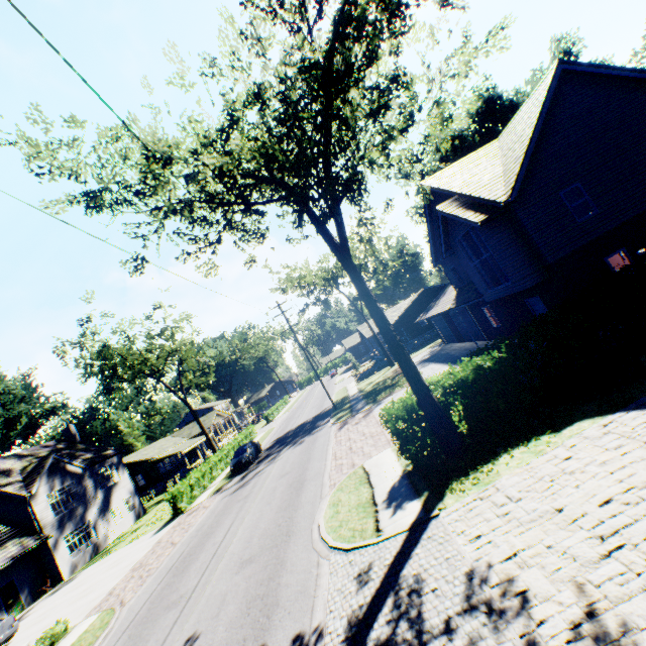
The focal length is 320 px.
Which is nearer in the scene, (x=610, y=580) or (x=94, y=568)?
(x=610, y=580)

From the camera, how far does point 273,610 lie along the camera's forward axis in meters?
7.93

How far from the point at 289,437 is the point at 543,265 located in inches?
972

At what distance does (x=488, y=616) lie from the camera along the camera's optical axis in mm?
5039

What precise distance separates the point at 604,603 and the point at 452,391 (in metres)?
6.60

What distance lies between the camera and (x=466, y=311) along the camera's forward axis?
24.8 metres

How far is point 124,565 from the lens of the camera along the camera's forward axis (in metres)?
18.9

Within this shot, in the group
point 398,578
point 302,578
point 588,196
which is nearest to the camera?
point 398,578

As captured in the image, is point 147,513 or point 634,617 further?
point 147,513

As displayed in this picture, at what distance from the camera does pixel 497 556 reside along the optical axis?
19.6 feet

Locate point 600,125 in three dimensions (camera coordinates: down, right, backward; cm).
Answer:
(-905, 1271, -1482)

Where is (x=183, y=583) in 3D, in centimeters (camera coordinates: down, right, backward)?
(986, -529, -1221)

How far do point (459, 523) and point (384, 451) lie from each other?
6545 mm

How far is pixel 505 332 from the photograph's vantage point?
21.1m

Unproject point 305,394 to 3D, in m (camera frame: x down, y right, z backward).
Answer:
(16.83, -4.18, -76.38)

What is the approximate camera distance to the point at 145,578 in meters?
14.9

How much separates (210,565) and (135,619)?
2824 millimetres

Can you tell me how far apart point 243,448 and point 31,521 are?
15.9 m

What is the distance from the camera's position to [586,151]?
14734 mm

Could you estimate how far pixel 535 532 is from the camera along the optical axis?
6.04 m

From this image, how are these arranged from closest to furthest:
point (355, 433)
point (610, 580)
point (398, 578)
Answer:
point (610, 580)
point (398, 578)
point (355, 433)

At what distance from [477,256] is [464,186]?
13.6ft

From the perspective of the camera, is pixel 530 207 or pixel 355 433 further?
pixel 355 433
